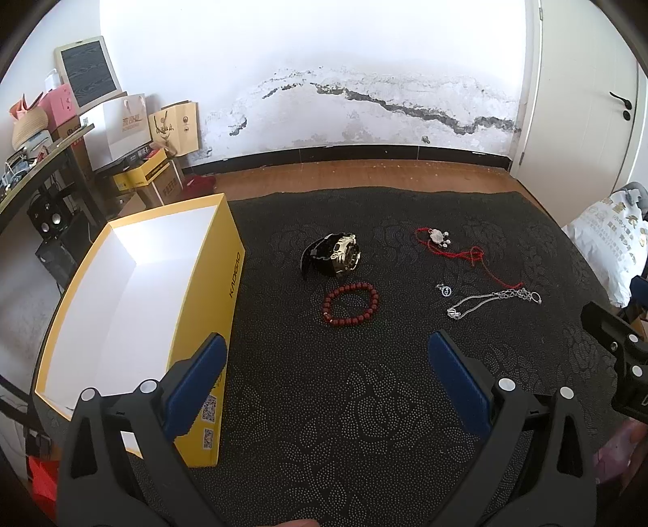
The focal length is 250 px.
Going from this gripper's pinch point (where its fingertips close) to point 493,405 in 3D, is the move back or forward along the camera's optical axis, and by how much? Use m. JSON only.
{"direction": "back", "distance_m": 0.074}

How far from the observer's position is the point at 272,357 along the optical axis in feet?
0.864

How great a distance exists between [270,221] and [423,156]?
4.881ft

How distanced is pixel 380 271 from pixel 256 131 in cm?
145.0

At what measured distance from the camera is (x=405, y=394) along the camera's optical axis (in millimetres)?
223

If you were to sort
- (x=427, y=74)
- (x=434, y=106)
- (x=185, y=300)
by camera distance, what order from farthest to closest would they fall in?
(x=434, y=106) → (x=427, y=74) → (x=185, y=300)

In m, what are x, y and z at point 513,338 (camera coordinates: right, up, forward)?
(0.246, -0.098, 0.244)

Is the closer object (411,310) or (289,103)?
(411,310)

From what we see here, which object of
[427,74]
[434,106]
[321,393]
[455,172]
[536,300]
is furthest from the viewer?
[455,172]

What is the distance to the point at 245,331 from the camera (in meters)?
0.287

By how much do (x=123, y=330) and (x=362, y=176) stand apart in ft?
4.580

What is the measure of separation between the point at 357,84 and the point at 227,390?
1.562 meters

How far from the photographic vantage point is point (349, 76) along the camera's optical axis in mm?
1153

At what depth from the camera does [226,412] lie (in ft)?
0.717

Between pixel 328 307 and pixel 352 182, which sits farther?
pixel 352 182

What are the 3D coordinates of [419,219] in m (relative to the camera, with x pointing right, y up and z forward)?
(0.166, 0.077, 0.409)

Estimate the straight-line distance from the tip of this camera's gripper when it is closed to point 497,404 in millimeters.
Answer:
94

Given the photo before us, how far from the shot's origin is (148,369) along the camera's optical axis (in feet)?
0.799

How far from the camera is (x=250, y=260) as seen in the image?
1.210 ft

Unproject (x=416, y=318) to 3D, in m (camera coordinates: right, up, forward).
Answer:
(0.111, -0.068, 0.283)

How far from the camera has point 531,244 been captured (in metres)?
0.352

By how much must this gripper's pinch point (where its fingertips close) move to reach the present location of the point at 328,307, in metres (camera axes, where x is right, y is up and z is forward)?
(0.004, -0.020, 0.170)

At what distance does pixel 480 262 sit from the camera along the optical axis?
0.333 metres

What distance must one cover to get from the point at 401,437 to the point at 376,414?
3.7 centimetres

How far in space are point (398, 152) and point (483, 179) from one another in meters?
0.632

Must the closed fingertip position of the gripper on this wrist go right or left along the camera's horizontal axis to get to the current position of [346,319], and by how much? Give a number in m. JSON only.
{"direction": "right", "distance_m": 0.026}

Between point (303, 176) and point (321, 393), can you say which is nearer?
point (321, 393)
